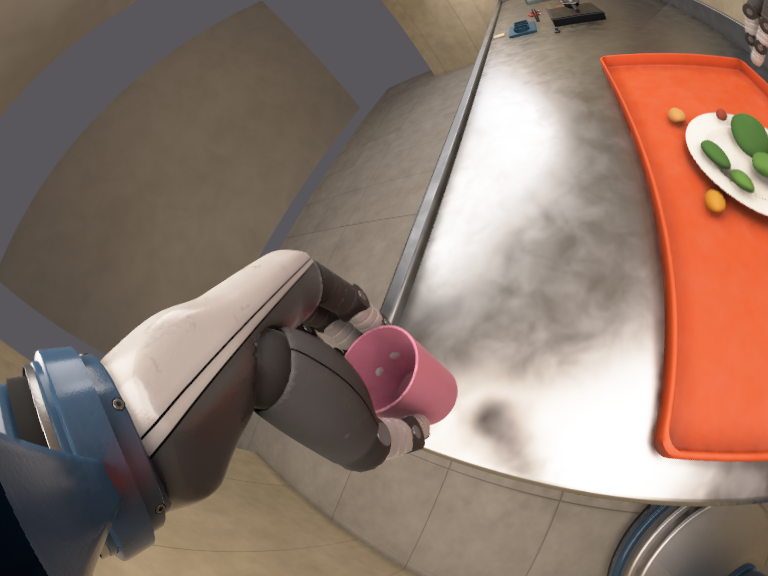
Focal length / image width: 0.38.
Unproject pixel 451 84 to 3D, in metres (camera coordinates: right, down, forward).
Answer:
(0.885, -2.669, 3.143)

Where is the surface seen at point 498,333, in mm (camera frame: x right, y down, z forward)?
(155, 62, 374)

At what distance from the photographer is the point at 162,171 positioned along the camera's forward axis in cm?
249.4

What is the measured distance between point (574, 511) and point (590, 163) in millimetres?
1139

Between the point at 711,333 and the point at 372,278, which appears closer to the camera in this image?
the point at 711,333

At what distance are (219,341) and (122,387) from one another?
0.03m

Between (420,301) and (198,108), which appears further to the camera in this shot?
(198,108)

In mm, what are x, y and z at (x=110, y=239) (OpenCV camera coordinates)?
(-2884, -511, 2114)

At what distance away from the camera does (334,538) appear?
40.29 inches

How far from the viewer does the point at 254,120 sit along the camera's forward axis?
3.31m

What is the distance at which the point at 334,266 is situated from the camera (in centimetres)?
237.4

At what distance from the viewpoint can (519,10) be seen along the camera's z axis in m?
1.15

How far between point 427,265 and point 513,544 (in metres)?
1.14

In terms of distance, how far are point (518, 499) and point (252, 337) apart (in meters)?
1.24

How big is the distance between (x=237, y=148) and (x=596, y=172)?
3.95 meters

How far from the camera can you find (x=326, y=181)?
352.7 centimetres

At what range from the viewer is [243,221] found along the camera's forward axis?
132.64 inches

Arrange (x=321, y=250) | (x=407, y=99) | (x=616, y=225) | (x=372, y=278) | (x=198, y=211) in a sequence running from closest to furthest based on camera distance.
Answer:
(x=616, y=225)
(x=372, y=278)
(x=321, y=250)
(x=198, y=211)
(x=407, y=99)

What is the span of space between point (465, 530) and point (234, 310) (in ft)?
4.34

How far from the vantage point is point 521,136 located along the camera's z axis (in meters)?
0.54

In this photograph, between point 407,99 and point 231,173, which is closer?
point 231,173

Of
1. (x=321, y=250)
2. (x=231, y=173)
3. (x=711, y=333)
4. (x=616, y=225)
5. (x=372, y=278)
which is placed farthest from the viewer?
(x=231, y=173)

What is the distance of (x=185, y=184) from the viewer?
107.76 inches
